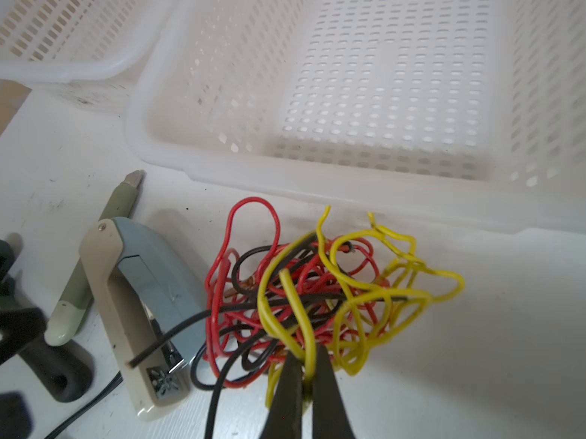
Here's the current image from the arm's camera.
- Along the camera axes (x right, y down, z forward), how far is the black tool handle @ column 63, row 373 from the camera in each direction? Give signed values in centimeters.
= (-19.9, 11.9, 20.7)
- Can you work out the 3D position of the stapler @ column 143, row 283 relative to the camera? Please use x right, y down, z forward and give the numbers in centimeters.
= (-12.5, 4.7, 19.4)
